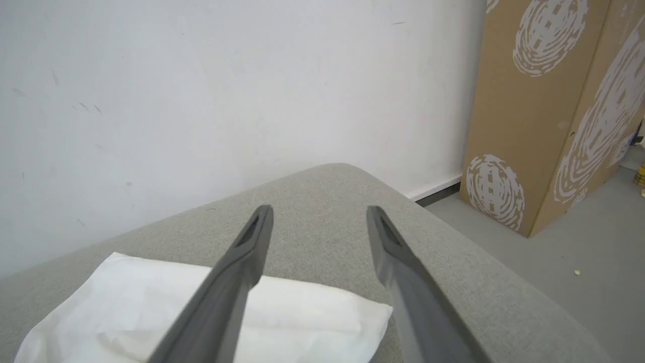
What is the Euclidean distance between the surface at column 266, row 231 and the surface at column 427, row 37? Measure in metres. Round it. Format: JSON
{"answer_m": 0.70}
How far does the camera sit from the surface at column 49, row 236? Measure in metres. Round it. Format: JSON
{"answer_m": 0.49}
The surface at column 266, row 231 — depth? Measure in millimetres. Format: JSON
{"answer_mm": 100}
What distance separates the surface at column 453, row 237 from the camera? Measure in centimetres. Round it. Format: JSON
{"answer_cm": 31}
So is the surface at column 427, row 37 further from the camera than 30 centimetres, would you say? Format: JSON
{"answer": true}
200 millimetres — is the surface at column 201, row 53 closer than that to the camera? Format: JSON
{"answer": false}
